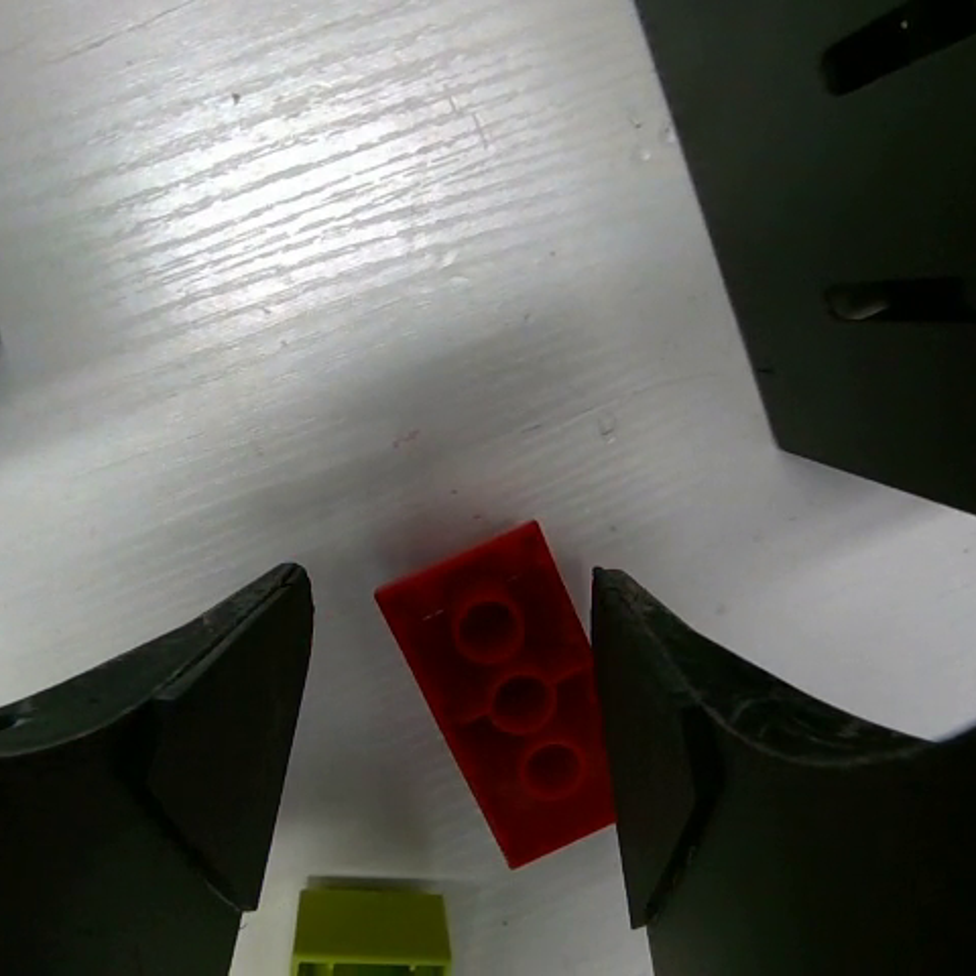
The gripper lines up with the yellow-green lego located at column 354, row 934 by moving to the left.
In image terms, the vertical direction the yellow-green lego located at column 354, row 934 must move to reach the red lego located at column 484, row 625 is up.
